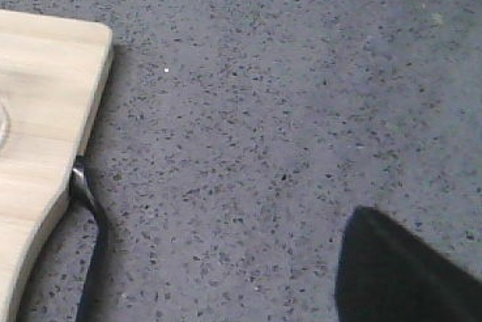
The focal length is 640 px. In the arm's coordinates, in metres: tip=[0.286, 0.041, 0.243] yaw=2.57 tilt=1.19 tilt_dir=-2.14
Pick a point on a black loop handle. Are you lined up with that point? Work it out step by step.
Black loop handle: at (81, 306)
Where the gripper would land, going straight down: below the image
Offset right in the image ~ -0.027 m
Offset up in the image ~ 0.049 m
Image right, in the arm's axes = (cos(yaw), sin(yaw)) = (cos(2.57), sin(2.57)) = (-0.841, 0.541)
Image up, in the arm's axes = (-sin(yaw), cos(yaw)) = (-0.541, -0.841)
Move = offset right * image right + offset up * image up = -0.027 * (-0.841, 0.541) + 0.049 * (-0.541, -0.841) = (-0.004, -0.056) m
New position = tip + move = (0.286, 0.041) + (-0.004, -0.056) = (0.282, -0.015) m
Distance to move = sqrt((-0.004)**2 + (-0.056)**2) = 0.056 m
Lined up (within 0.02 m)? 0.056 >= 0.02, so no
